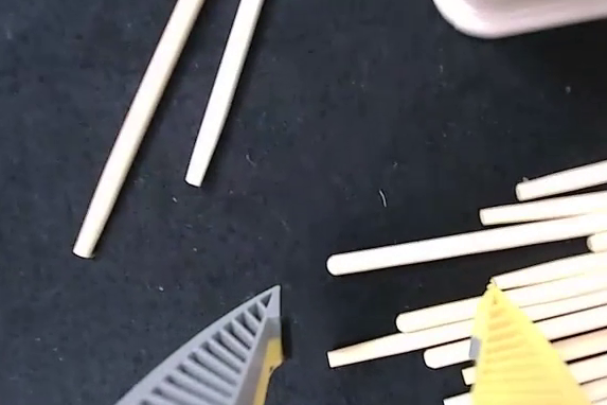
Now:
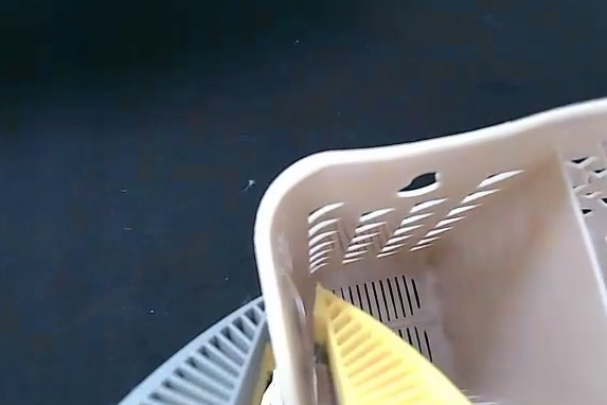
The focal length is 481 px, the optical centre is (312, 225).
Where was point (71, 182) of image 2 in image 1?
out of view
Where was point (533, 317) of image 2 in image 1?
out of view
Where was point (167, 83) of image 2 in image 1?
out of view
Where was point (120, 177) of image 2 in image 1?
out of view
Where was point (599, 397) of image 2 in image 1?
out of view
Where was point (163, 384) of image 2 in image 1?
on the gripper
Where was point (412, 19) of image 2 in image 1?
out of view
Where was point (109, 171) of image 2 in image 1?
out of view
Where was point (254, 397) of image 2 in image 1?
on the gripper
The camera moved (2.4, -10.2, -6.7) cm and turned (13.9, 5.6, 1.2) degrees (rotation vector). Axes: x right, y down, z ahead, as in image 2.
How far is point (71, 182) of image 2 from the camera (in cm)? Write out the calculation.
In image 1: out of view, so can't triangulate
Estimated depth: about 25.0 cm
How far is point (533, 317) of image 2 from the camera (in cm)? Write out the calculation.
In image 1: out of view, so can't triangulate
Estimated depth: about 15.8 cm
